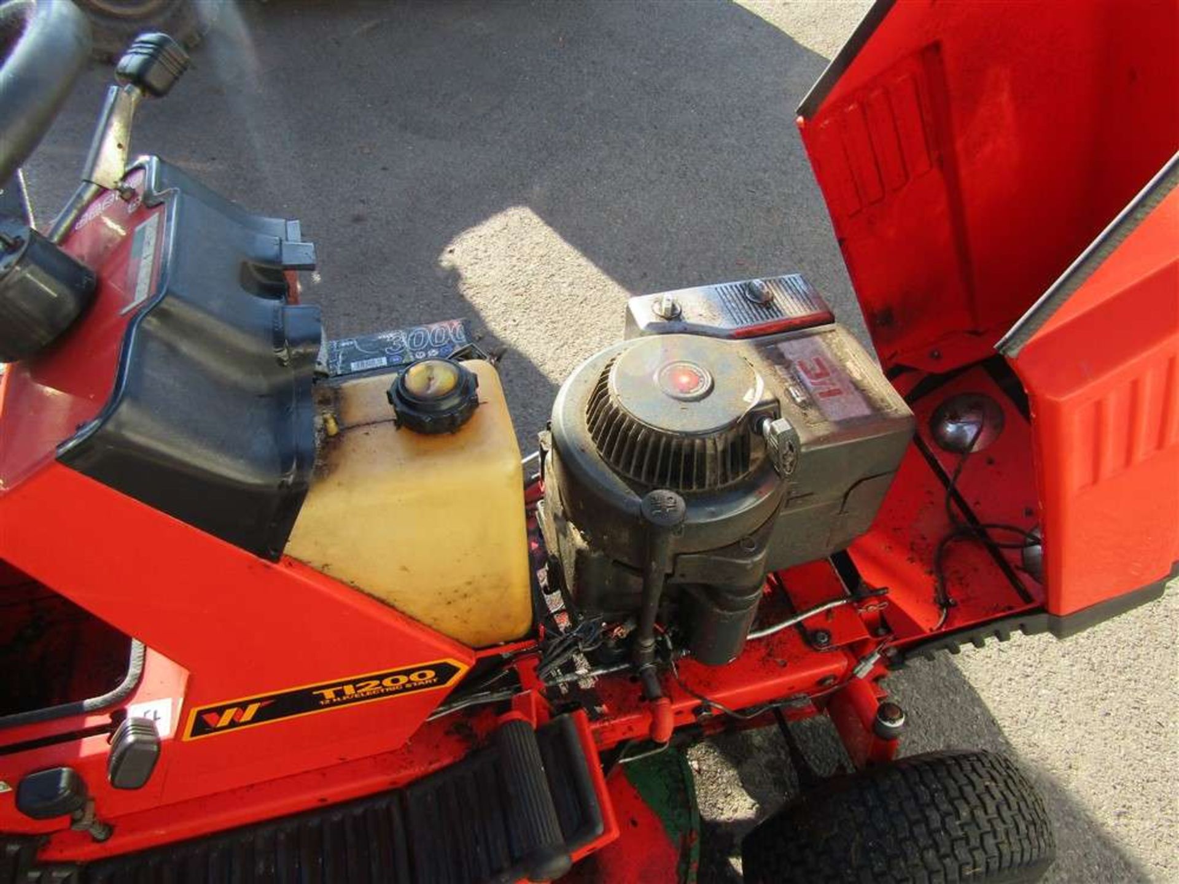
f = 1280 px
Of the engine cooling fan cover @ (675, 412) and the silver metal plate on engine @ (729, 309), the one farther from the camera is the silver metal plate on engine.
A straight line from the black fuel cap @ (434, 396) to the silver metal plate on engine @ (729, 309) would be 38.0 centimetres long.
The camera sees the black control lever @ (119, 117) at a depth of 103.2 centimetres.
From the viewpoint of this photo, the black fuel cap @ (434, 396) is 99.7 centimetres away.
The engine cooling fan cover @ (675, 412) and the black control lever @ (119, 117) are 50.9 centimetres apart.
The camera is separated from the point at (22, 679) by 124.4 centimetres.
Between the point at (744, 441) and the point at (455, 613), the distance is 28.7 centimetres.
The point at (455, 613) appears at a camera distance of 110.1 centimetres.
